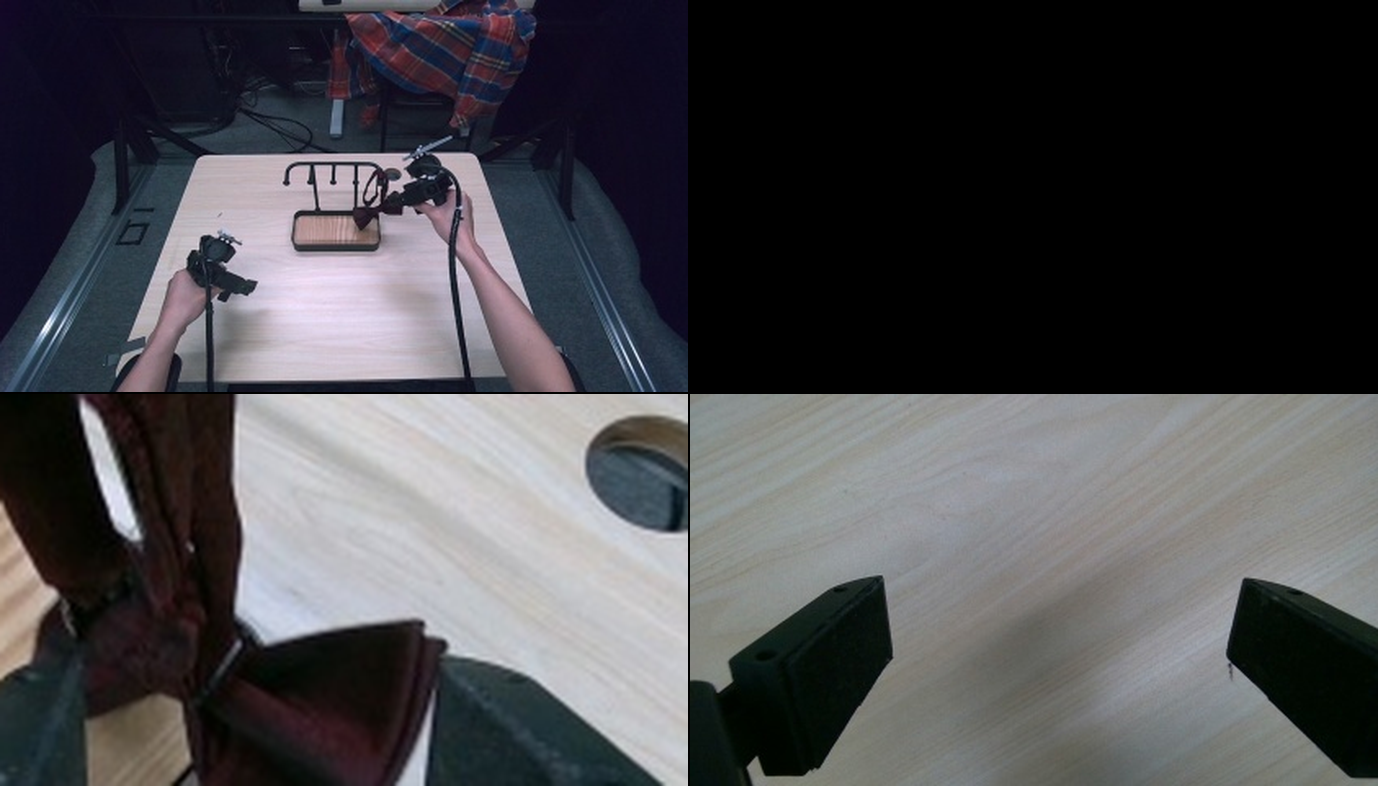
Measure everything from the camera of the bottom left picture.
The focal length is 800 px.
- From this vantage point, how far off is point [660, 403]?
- About 32.8 cm.
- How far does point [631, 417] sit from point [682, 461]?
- About 2.4 cm.
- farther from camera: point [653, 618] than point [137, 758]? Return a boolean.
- True
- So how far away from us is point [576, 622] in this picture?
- About 28.1 cm.
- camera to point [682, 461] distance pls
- About 32.4 cm.
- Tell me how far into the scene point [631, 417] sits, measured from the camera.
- About 32.5 cm.
